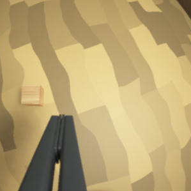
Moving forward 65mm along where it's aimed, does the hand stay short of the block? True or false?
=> true
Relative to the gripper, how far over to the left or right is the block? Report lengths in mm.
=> left: 57mm
